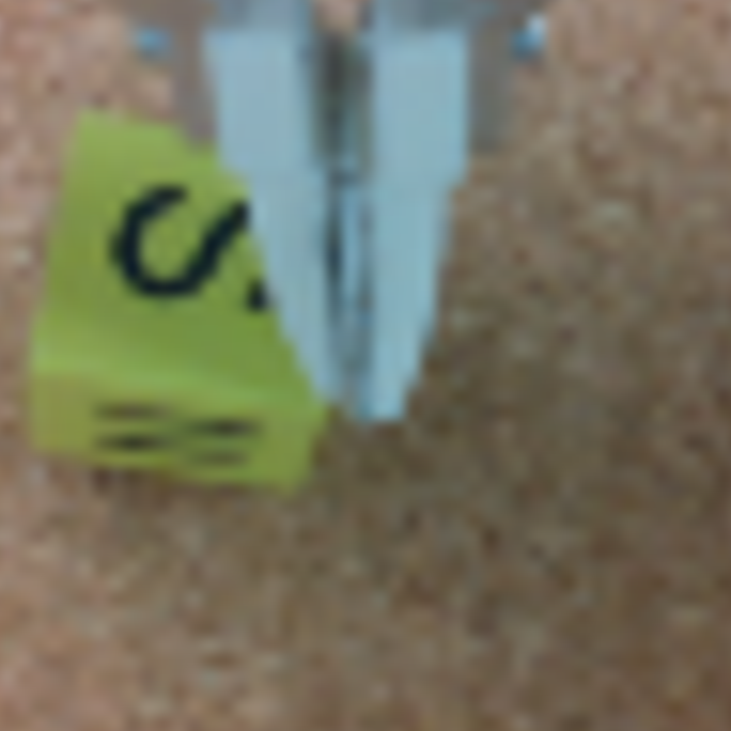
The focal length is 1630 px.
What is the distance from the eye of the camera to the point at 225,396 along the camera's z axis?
18.0 cm

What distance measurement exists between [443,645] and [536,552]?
17 millimetres

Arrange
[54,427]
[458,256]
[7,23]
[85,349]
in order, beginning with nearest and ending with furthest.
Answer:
[85,349] → [54,427] → [458,256] → [7,23]

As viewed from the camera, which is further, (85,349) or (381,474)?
(381,474)

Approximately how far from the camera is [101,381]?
180 millimetres

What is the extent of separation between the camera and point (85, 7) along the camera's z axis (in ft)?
0.83

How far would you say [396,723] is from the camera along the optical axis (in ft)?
0.67

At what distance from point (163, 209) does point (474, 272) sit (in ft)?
0.19

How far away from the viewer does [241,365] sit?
17.9 centimetres

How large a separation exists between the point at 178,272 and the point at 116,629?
0.188ft

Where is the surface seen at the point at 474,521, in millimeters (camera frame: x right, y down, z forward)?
(14, 20, 214)

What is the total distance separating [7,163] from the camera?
0.24 m

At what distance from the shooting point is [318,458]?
22.0 centimetres

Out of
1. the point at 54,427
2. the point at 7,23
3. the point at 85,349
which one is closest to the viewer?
the point at 85,349

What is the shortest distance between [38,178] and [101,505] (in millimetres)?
52

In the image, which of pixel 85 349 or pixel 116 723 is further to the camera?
pixel 116 723

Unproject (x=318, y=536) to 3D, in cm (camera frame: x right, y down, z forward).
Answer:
(-0.6, 2.3, 21.6)

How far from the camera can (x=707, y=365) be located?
217mm

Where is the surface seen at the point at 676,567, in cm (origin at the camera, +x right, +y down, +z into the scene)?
(3.9, 2.6, 20.7)

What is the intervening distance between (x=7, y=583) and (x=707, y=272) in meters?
0.10

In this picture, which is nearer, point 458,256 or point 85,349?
point 85,349

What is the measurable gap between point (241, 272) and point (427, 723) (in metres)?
0.06

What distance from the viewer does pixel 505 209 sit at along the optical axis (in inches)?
9.06
